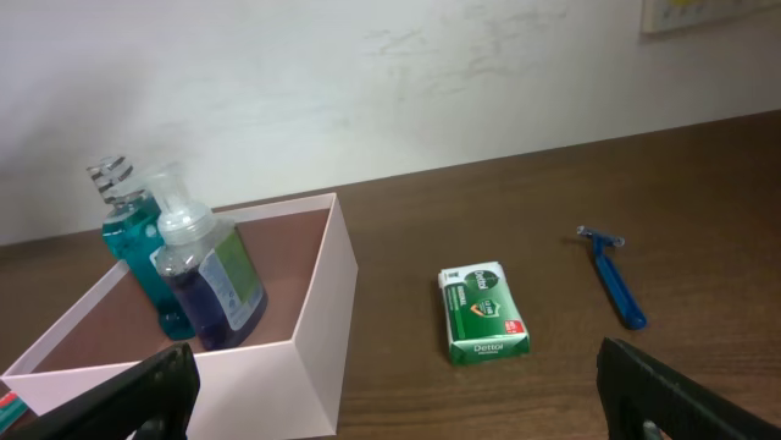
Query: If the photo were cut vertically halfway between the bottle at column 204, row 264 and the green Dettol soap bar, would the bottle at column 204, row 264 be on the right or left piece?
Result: left
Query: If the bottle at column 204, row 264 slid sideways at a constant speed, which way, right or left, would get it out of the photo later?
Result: right
